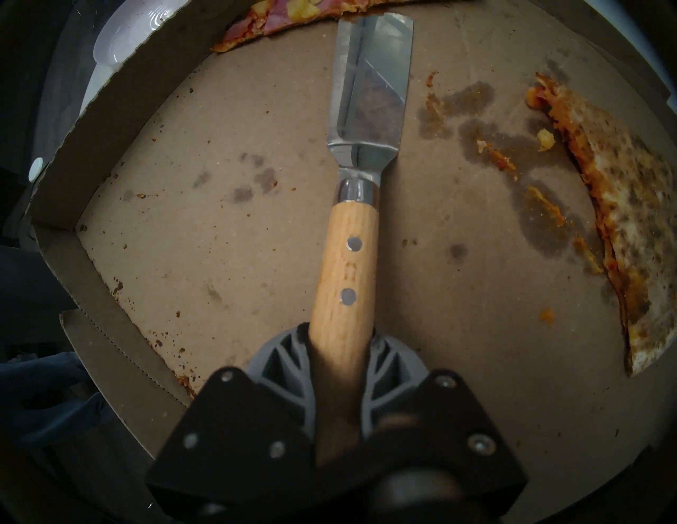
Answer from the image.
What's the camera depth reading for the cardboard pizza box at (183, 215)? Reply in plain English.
The depth of the cardboard pizza box at (183, 215) is 0.159 metres.

